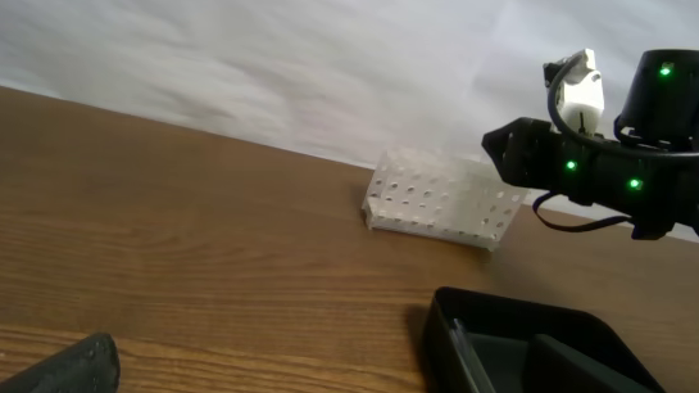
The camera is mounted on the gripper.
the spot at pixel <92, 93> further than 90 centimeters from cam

nope

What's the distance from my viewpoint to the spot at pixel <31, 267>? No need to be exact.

30 centimeters

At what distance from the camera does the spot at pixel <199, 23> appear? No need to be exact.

54 centimeters

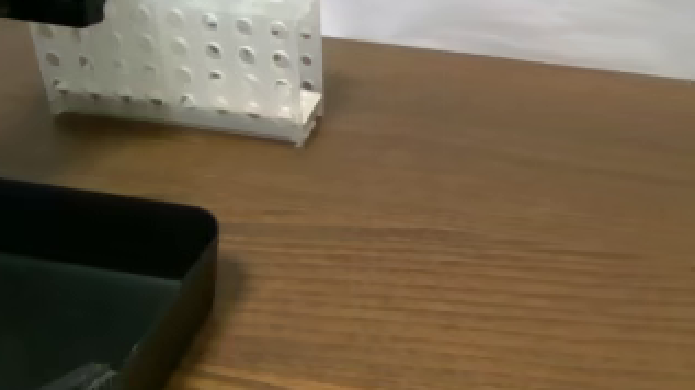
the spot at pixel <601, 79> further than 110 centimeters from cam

nope

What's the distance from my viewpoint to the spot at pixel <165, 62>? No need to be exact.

50 centimeters

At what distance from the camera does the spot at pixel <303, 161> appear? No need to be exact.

48 centimeters

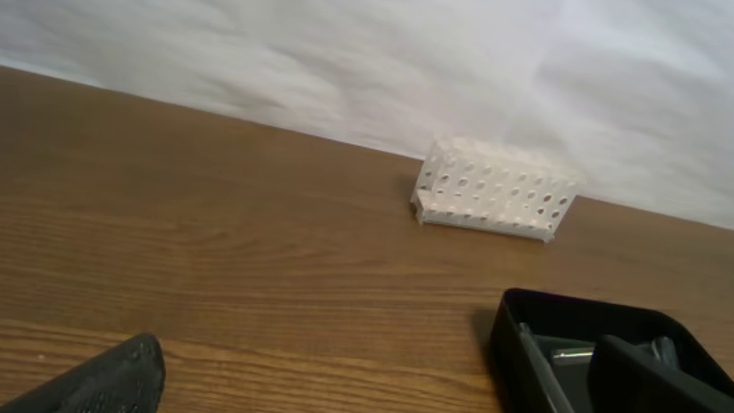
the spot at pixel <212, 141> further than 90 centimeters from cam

nope

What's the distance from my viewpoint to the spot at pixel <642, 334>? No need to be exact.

40 centimeters

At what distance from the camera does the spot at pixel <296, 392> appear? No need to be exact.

29 centimeters

